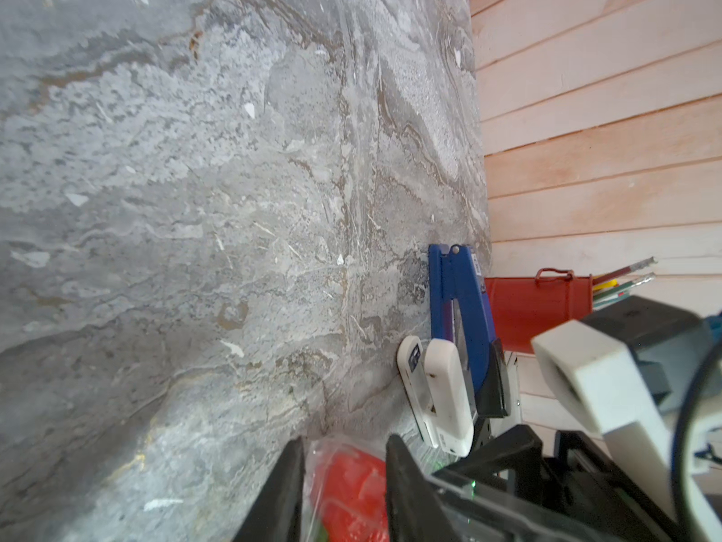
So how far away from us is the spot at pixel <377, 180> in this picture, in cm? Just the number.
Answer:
21.5
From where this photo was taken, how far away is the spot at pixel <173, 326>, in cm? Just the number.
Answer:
10.6
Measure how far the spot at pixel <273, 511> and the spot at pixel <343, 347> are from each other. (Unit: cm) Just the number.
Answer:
11.9
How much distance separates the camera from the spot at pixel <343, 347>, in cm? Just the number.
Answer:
18.2
